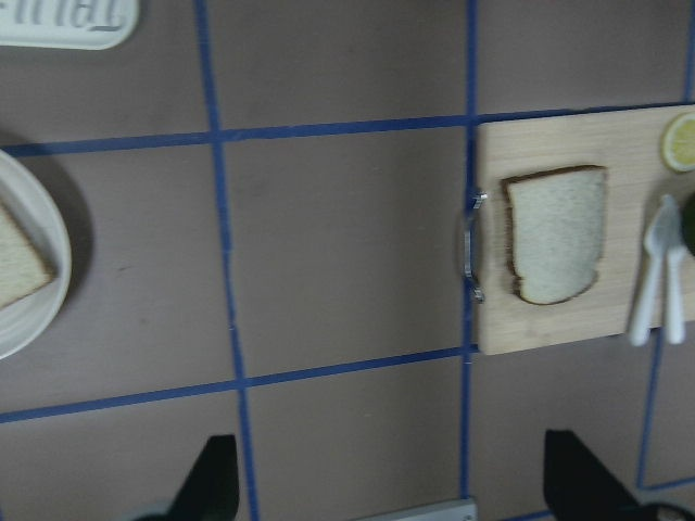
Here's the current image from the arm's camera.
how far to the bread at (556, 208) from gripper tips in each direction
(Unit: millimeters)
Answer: 188mm right, 71mm up and 341mm forward.
